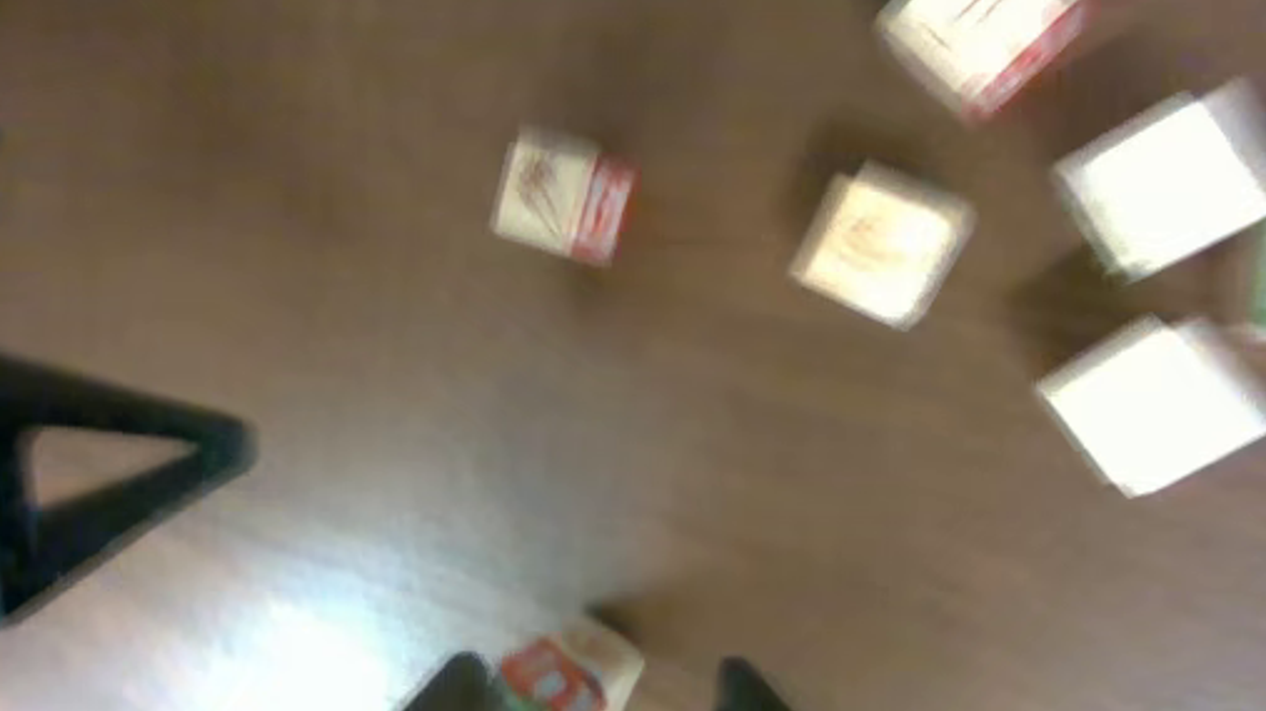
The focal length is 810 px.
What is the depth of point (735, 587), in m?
0.268
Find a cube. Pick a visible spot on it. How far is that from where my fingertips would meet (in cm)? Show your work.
Where the fingertips would meet: at (592, 696), depth ≈ 9.5 cm
Cube: at (1159, 405), depth ≈ 18.7 cm
Forward = object depth − fingertip depth = 18.7 − 9.5 = 9.2 cm
Right of the fingertips ≈ 13.2 cm
Down from the fingertips ≈ -3.3 cm
Distance = √(forward² + right² + down²) = √(9.2² + 13.2² + (-3.3)²) = 16.4 cm
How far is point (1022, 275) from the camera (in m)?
0.226
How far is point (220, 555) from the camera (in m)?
0.386
